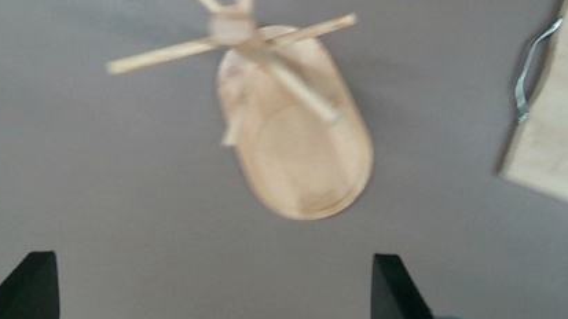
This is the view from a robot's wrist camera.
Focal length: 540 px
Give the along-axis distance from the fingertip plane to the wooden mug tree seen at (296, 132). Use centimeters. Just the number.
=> 42
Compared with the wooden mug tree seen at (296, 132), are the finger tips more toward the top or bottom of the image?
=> bottom
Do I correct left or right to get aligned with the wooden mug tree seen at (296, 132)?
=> right
